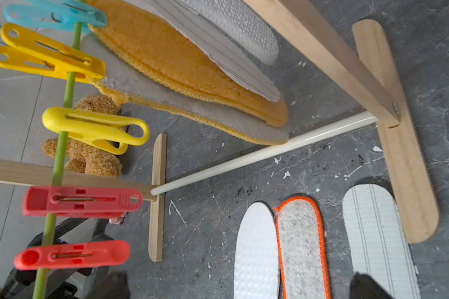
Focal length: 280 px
(1) Poking the red clip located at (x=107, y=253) so it moves away from the image's vertical centre line: right or left side?
[a] right
[b] left
Solution: [a] right
(2) If you covered the half of the photo that doesn't show the red clip, which half would stay visible, left or right?
[a] left
[b] right
Solution: [a] left
